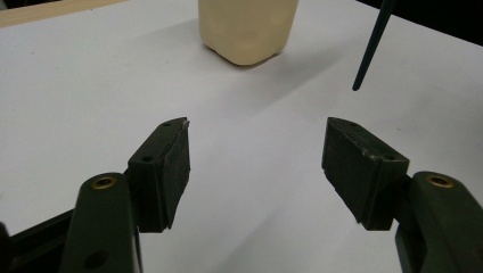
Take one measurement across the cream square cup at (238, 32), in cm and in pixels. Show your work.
True size ≈ 9.9 cm
Endpoints: (199, 32), (289, 32)
Size in the image = 289 - 199 = 90 px
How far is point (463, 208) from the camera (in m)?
0.061
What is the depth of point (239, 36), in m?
0.241
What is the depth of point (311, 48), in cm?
31.9
